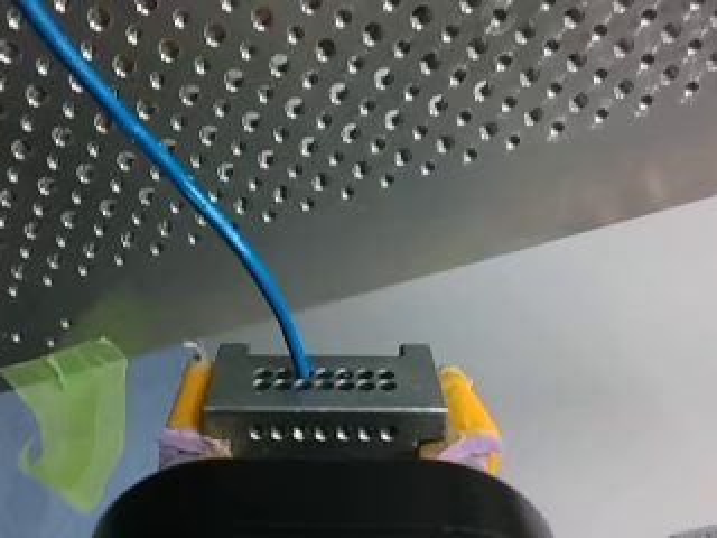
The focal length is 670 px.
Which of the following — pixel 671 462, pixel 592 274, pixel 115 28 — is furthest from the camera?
pixel 671 462

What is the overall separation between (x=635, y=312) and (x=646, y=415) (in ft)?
0.516

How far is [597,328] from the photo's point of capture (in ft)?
2.050

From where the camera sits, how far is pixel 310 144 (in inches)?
12.29

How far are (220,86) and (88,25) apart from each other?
5.6cm

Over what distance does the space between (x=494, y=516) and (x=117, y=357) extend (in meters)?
0.340

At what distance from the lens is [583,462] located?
0.730 metres

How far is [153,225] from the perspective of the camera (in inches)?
12.85

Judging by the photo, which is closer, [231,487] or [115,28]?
[231,487]

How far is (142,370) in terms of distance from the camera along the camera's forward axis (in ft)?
1.763

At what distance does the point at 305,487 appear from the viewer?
0.273ft

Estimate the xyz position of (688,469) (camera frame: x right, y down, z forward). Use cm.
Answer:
(34.0, 20.7, 71.5)

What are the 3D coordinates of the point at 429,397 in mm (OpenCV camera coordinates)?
(12, 22, 115)

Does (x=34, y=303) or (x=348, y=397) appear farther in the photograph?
(x=34, y=303)

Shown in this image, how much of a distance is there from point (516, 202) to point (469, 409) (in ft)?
0.781

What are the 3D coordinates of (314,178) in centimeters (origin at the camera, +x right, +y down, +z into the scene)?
(-2.1, -4.3, 32.1)

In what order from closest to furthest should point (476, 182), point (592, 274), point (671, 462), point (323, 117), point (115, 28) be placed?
point (115, 28)
point (323, 117)
point (476, 182)
point (592, 274)
point (671, 462)

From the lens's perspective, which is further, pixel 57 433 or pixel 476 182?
pixel 57 433

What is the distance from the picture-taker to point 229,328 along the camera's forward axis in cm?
37.8

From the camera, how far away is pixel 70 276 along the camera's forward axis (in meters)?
0.341

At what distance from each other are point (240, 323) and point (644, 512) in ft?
1.788

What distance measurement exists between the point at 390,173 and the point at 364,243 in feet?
0.140

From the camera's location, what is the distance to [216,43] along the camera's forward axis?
27.4 centimetres
